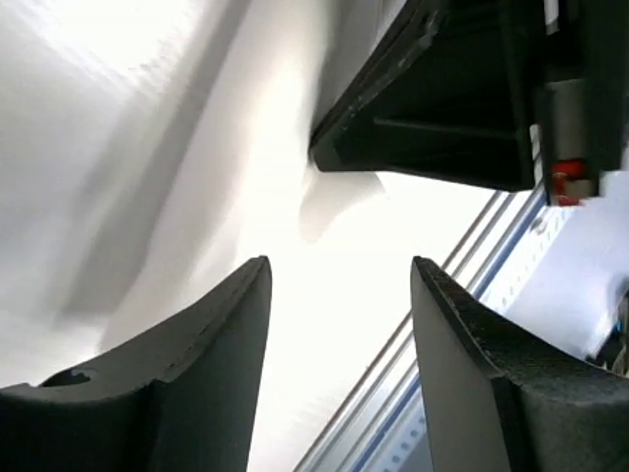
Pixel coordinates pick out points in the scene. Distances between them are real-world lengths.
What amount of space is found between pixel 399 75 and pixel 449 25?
2.6 cm

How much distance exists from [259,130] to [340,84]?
4.0 cm

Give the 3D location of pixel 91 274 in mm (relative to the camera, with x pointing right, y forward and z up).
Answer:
(-69, 178, -12)

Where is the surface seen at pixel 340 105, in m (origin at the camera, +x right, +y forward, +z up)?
(0.008, 0.202, 0.047)

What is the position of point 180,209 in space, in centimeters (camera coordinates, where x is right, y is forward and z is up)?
(-4.5, 19.0, 0.9)

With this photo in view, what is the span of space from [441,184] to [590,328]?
519 mm

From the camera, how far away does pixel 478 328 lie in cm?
9.5

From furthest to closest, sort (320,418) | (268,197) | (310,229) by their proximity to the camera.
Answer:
(320,418) > (310,229) > (268,197)

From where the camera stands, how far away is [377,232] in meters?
0.280

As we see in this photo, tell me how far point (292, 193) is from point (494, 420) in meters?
0.162

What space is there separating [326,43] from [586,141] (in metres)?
0.098

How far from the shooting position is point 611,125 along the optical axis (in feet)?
0.457

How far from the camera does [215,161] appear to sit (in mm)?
191

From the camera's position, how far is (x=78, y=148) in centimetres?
15.7

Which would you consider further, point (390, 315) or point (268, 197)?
point (390, 315)

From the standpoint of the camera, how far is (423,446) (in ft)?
1.415

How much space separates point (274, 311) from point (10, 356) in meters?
0.104

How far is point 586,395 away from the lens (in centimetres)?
6.3

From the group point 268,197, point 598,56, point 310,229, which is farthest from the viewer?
point 310,229

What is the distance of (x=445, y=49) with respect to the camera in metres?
0.155

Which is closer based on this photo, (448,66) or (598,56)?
(598,56)

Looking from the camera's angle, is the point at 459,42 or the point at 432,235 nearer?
the point at 459,42

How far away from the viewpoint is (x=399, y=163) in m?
0.204
